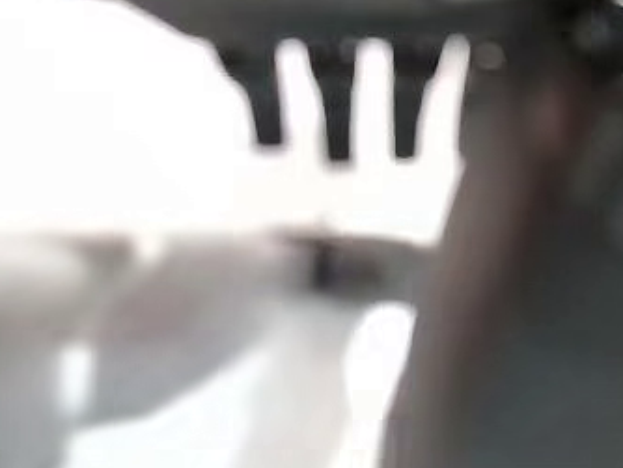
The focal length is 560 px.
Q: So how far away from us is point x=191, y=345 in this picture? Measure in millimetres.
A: 206 millimetres
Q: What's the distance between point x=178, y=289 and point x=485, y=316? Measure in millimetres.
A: 152 millimetres
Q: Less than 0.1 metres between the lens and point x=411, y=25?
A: Yes
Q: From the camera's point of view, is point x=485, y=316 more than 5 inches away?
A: No
